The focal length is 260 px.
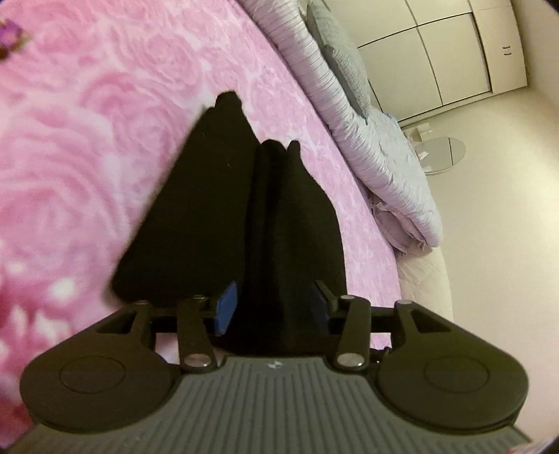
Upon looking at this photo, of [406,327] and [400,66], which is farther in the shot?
[400,66]

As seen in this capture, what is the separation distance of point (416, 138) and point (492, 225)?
1.110m

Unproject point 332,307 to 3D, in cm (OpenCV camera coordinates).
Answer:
(2.3, 3.3, 9.8)

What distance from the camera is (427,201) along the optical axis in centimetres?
106.4

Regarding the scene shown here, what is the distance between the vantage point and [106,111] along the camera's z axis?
0.151 meters

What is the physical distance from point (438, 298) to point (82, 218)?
4.655 ft

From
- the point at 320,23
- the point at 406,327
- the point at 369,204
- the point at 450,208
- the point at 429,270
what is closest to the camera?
the point at 406,327

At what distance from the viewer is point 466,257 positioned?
1267 millimetres

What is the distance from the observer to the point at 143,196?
0.166 meters

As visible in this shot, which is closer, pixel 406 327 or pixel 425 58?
pixel 406 327

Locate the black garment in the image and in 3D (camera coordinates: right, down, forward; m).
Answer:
(223,217), at (-0.040, -0.005, 0.203)

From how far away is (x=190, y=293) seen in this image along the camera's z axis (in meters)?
0.152

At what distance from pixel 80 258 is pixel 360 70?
3.173ft

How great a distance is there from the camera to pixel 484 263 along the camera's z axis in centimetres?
117.2

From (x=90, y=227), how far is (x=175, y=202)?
68 mm

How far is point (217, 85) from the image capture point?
0.316m

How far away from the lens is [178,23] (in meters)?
0.270

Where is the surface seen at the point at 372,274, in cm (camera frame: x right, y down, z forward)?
(31.1, 16.3, 77.7)
